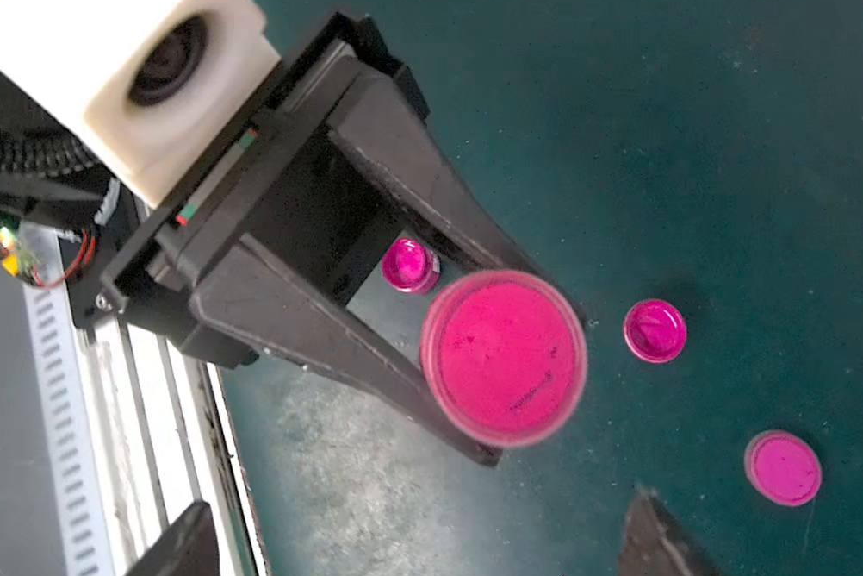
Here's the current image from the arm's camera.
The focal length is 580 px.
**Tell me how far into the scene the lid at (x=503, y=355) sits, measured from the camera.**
roughly 116mm

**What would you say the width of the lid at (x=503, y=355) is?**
roughly 33mm

